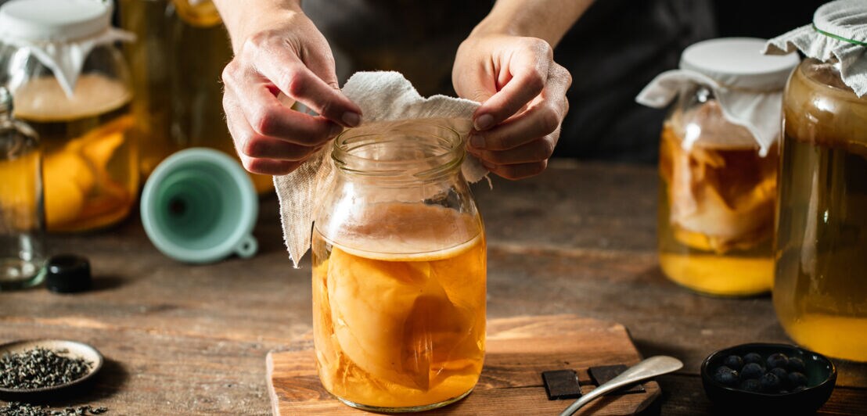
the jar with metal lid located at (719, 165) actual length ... 193 millimetres
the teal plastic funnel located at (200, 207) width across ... 96 millimetres
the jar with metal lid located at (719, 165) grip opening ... 88 millimetres
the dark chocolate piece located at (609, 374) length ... 40 millimetres
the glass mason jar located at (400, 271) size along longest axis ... 177 millimetres
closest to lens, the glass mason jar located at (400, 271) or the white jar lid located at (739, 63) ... The glass mason jar
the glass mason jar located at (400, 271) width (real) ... 108 millimetres
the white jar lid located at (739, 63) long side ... 83 millimetres
